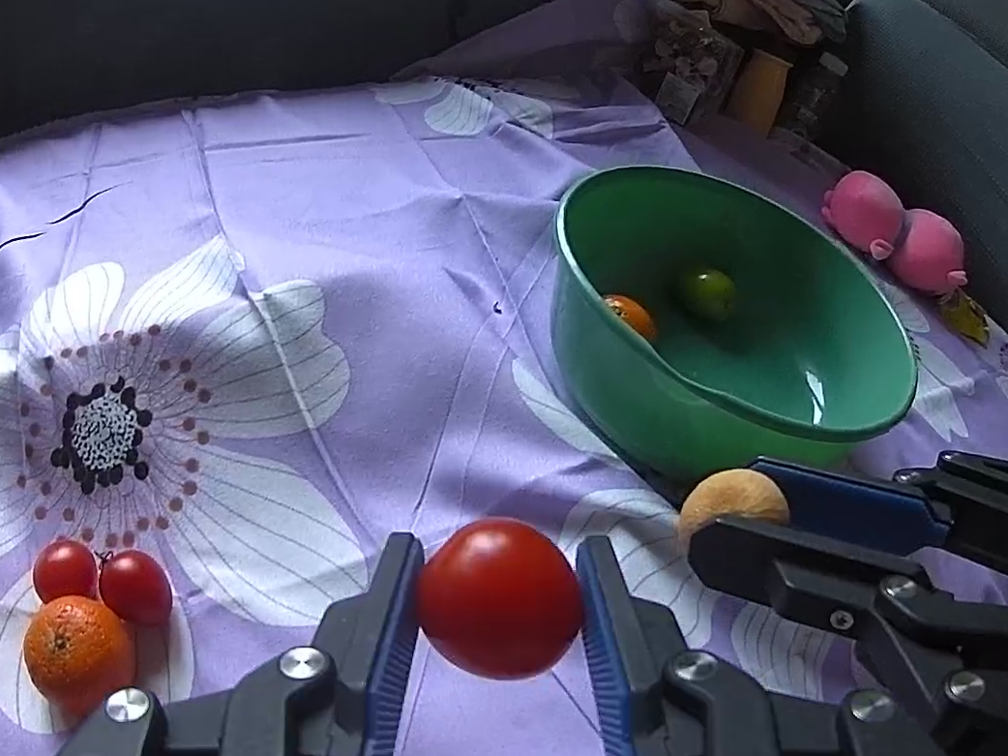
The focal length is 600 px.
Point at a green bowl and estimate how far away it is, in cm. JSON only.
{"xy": [874, 372], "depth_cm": 28.6}
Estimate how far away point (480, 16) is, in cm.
55.0
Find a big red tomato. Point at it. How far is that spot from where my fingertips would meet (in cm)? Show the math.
Where the fingertips would meet: pixel (506, 558), depth ≈ 13.1 cm
Big red tomato: pixel (501, 594), depth ≈ 10.0 cm
Ahead = object depth - fingertip depth = 10.0 - 13.1 = -3.1 cm
Right of the fingertips ≈ -0.1 cm
Down from the fingertips ≈ -0.2 cm
Distance = √(ahead² + right² + down²) = √((-3.1)² + (-0.1)² + (-0.2)²) = 3.1 cm
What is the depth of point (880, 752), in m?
0.054
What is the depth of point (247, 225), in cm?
33.1
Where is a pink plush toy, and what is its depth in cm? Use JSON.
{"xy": [898, 231], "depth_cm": 51.3}
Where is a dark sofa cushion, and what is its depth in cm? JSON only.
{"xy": [138, 23], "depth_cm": 38.6}
